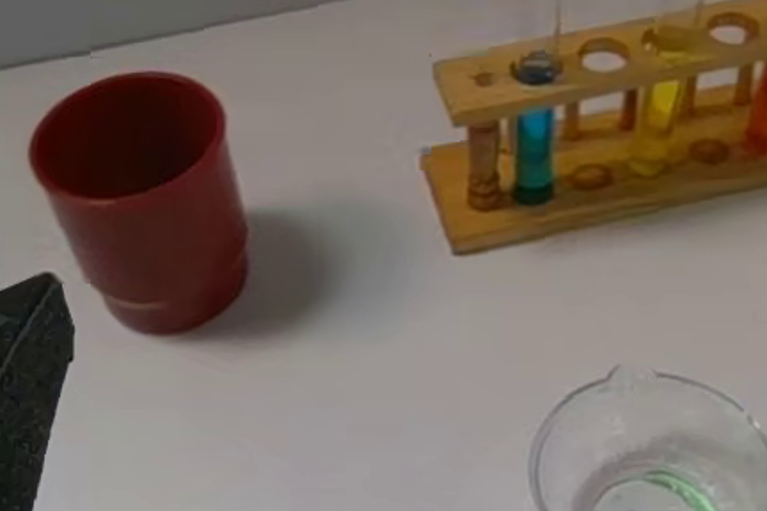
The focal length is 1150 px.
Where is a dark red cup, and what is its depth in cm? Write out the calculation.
Location: (126, 148)
Edge pixels: (98, 82), (215, 315)
Span in pixels = sqrt((215 - 98)^2 + (315 - 82)^2) = 261 px
True span ≈ 11.2 cm
Depth = focal length * true span / span in pixels = 1150 * 11.2 / 261 = 49.3 cm
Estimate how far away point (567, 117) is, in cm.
55.5
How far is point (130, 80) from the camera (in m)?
0.487
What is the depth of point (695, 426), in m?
0.455
